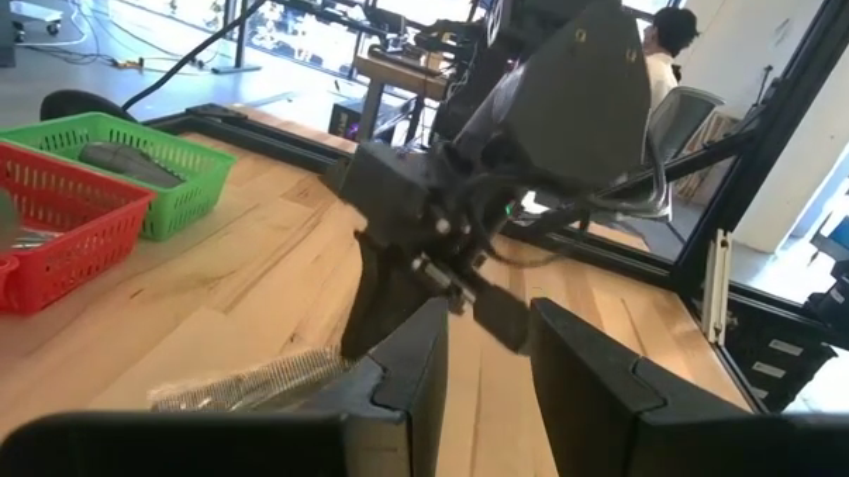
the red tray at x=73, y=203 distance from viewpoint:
361 millimetres
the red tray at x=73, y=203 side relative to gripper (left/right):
left
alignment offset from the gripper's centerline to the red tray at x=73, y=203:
left by 315 millimetres and down by 47 millimetres
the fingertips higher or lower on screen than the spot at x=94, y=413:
higher
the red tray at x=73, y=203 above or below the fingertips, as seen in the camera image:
above
